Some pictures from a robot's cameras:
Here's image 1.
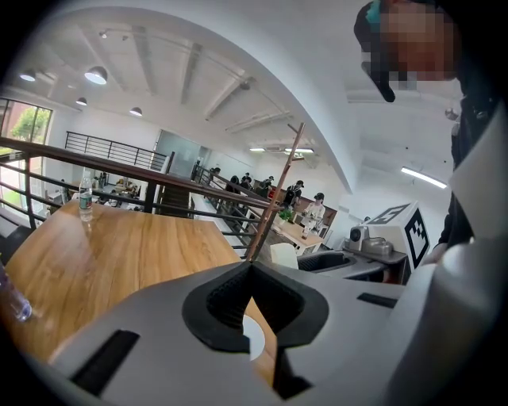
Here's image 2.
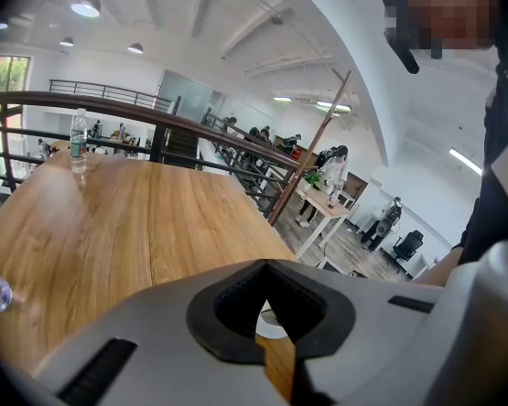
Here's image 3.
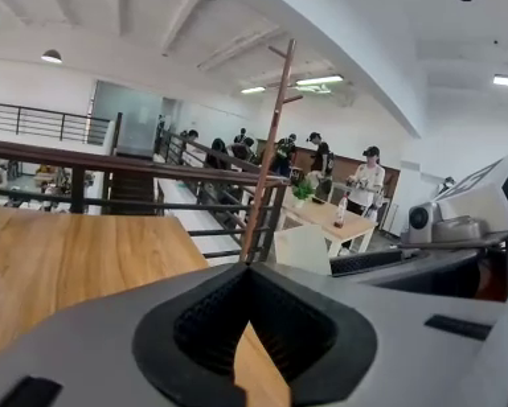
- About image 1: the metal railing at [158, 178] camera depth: 0.7 metres
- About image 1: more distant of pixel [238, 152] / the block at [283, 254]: pixel [238, 152]
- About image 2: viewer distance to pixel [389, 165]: 2.6 metres
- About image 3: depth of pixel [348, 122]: 4.1 metres
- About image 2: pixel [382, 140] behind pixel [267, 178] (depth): 0.5 metres
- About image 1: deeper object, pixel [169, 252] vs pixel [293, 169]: pixel [293, 169]
